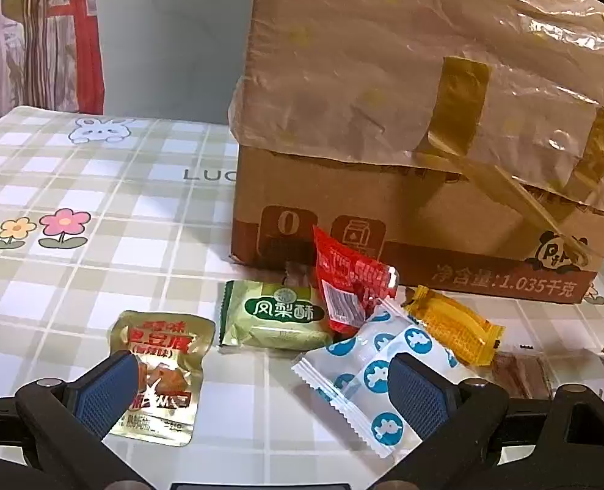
[request] In terms of distance to the camera, which is greater: the surface at 343,128 or the surface at 29,130?
[reply] surface at 29,130
[request] What's the length of the vector from the surface at 29,130 to the surface at 85,346? [centimetres] Digits only.
[reply] 33.4
[request] Q: distance between the surface at 343,128 and the surface at 12,76? [centimetres] Digits only.
[reply] 51.2
[request] What's the depth to the surface at 12,76? [centimetres] Digits only.
[reply] 49.9
[request] How far away from the viewer does the surface at 191,315 sit? [centimetres] Digits only.
[reply] 25.4
[request] Which of the two, the surface at 361,207 or the surface at 85,346, is further from the camera?
[reply] surface at 361,207
